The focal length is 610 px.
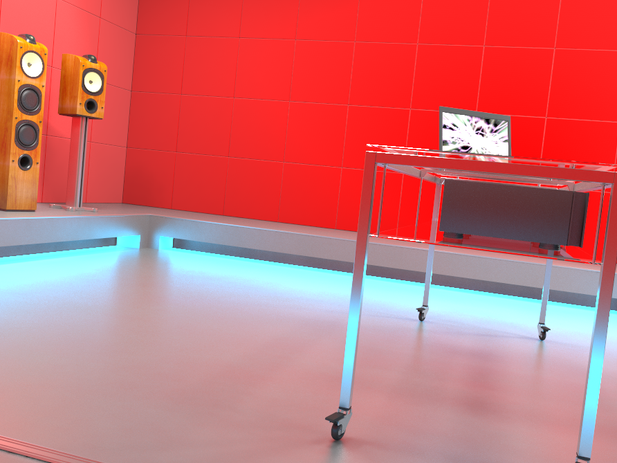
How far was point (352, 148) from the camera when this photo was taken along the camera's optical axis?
192 inches

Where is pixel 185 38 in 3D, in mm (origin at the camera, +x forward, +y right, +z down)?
(5297, -1057, -1664)

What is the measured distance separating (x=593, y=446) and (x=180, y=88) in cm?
456

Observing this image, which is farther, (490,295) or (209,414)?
(490,295)

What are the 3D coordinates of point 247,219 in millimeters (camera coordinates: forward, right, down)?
(5048, -502, -97)

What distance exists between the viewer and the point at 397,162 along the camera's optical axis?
4.51 feet

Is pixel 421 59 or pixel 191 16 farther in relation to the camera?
pixel 191 16

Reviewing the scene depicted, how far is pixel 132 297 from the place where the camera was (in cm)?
280

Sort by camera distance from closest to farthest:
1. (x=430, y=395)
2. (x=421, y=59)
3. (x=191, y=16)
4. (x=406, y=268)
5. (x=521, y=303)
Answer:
(x=430, y=395), (x=521, y=303), (x=406, y=268), (x=421, y=59), (x=191, y=16)

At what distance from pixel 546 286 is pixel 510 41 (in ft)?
8.05

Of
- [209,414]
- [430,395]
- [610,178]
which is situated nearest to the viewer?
[610,178]

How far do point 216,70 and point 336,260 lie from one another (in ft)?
6.73

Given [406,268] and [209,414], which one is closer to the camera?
[209,414]

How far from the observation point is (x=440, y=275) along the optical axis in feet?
13.5

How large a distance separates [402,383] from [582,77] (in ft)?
11.0

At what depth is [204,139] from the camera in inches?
208

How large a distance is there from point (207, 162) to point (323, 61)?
1302mm

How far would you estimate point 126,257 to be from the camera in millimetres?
4012

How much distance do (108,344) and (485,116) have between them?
1774mm

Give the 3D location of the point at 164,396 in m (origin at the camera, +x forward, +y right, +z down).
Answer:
(1.61, -0.37, 0.43)

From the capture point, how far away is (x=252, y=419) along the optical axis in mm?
1511

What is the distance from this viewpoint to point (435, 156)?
1.50 meters

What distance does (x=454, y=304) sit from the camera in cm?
345
